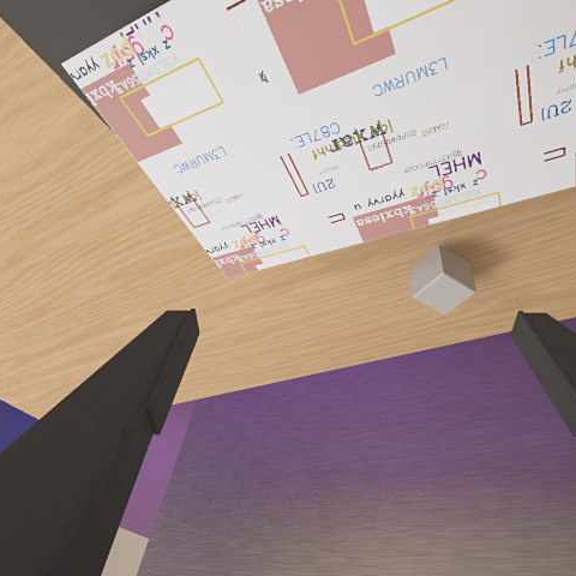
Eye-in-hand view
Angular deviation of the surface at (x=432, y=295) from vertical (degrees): 90
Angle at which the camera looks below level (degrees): 44
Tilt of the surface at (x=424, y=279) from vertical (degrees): 1
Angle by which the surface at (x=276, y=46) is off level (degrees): 0
